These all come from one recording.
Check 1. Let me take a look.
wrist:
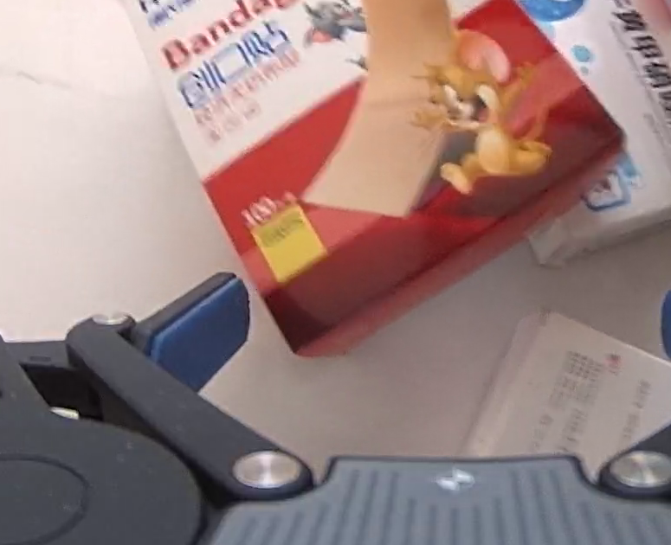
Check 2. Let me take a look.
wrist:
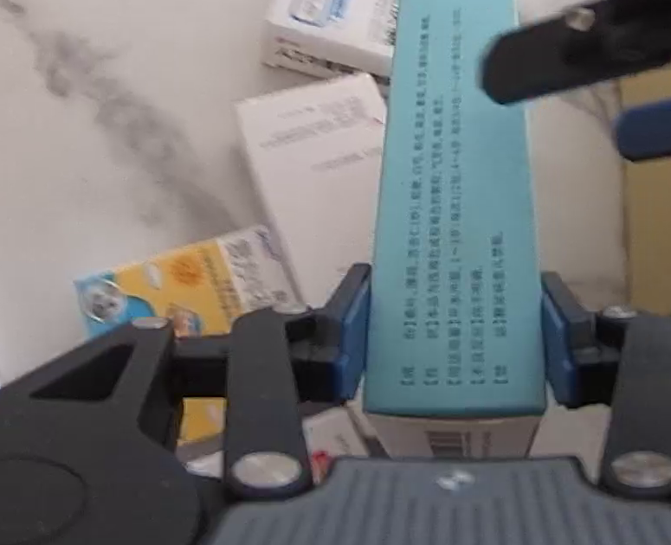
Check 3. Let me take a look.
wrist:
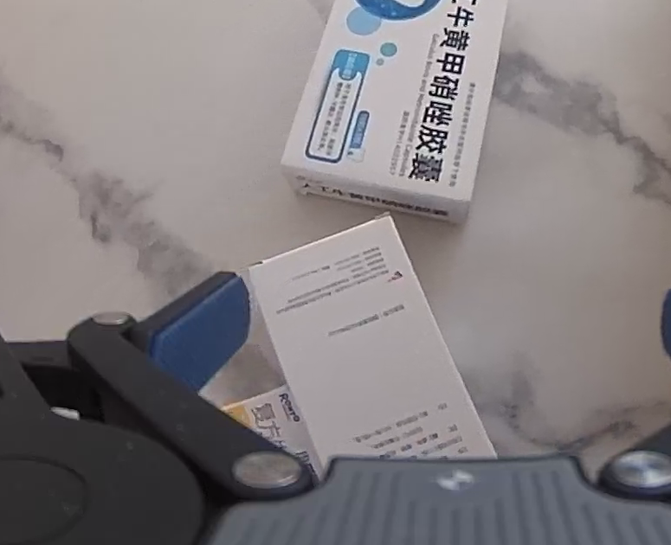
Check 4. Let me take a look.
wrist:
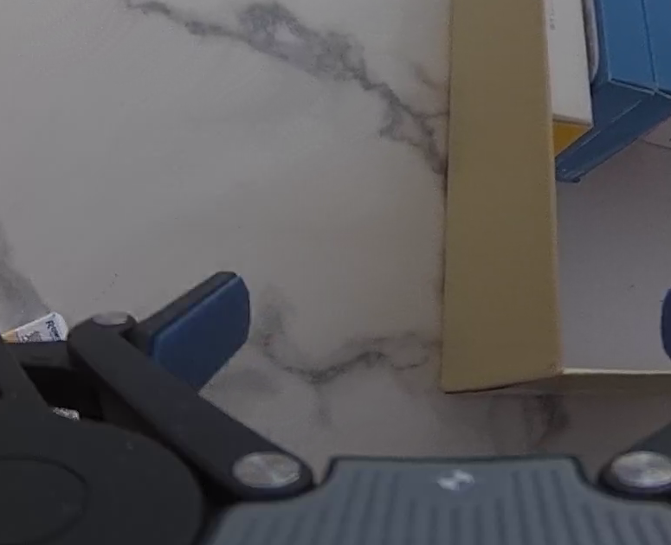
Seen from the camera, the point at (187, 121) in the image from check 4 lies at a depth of 0.307 m.
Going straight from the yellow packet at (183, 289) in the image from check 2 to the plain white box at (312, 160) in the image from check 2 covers 0.072 m.
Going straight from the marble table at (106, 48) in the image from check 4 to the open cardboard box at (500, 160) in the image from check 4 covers 0.207 m.
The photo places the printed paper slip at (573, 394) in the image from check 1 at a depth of 0.176 m.
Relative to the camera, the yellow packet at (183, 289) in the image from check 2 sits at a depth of 0.238 m.
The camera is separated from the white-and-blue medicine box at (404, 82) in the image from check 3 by 0.274 m.
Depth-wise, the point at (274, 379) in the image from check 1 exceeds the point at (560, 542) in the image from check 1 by 0.154 m.
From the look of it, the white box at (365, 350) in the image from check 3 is 0.251 m from the camera.
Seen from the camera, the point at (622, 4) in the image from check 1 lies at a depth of 0.218 m.
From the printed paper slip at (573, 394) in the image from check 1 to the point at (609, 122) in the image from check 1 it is 0.079 m.
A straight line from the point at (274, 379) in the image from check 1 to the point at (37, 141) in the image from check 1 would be 0.126 m long.
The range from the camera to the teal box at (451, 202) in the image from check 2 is 0.151 m.
